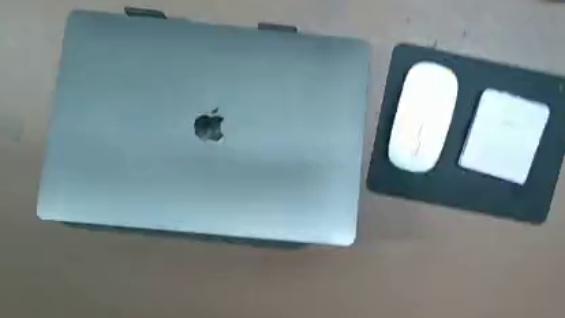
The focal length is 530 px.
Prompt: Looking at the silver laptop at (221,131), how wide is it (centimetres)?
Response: 20.8

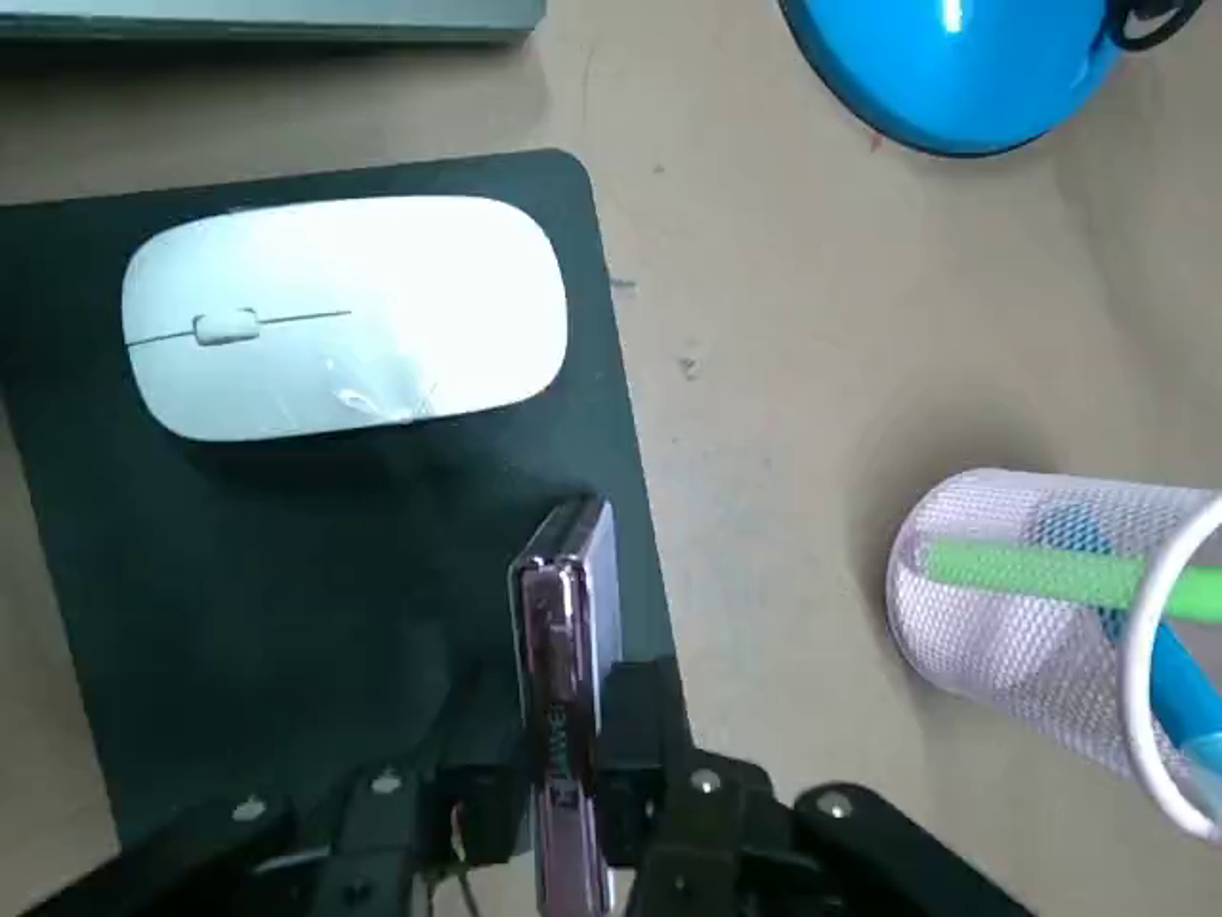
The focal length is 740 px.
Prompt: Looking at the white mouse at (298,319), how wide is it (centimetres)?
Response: 5.6

